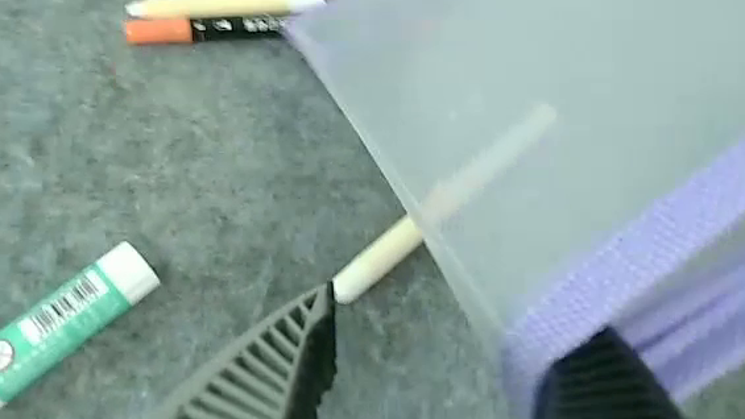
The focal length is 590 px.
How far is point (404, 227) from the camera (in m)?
0.247
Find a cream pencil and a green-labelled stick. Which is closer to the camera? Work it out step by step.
Cream pencil: pixel (380, 262), depth ≈ 24.0 cm
Green-labelled stick: pixel (52, 336), depth ≈ 19.2 cm
Depths: 19.2 < 24.0
Closer: green-labelled stick
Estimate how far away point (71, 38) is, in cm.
24.7
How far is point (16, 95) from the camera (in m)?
0.234
